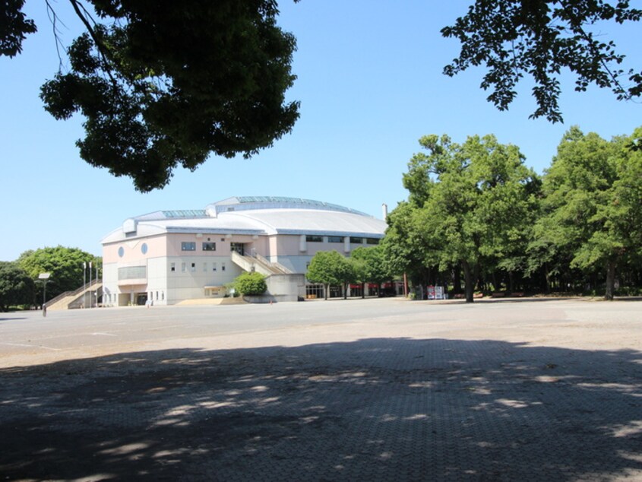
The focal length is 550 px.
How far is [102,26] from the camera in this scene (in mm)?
9763

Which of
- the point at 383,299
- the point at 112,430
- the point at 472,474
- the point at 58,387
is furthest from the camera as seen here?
the point at 383,299

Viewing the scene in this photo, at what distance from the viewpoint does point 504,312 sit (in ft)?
91.6

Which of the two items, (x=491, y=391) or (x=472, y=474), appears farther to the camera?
(x=491, y=391)

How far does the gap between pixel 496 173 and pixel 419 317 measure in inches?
775

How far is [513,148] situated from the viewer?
46355 millimetres

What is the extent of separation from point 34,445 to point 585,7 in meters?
7.81

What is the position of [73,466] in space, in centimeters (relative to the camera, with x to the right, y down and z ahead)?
(-223, 203, 499)

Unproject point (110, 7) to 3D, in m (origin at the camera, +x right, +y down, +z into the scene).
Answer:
(-2.86, -3.17, 7.53)

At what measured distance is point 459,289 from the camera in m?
63.1

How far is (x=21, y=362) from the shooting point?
1293 cm

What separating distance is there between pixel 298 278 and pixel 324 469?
74.2 metres

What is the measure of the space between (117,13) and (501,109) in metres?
5.44

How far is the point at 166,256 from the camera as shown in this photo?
78111 mm

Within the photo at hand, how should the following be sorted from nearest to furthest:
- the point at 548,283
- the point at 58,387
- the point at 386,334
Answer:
1. the point at 58,387
2. the point at 386,334
3. the point at 548,283

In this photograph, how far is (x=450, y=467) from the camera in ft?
15.2

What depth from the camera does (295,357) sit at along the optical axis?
12203 mm

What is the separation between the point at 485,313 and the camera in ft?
89.4

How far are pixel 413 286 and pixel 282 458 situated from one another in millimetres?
67246

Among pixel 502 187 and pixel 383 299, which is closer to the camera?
pixel 502 187

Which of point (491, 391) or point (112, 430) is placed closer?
point (112, 430)

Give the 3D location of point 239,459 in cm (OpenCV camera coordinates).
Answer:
(-73, 197, 501)

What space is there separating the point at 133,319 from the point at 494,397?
29.5 m
